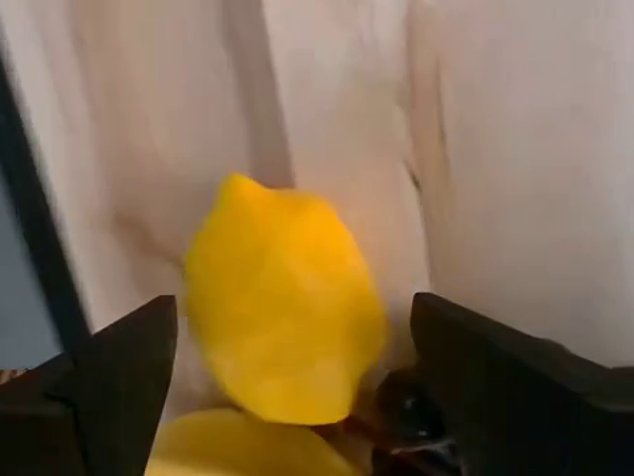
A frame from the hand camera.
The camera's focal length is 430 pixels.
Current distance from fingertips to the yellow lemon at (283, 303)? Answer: 0.7 cm
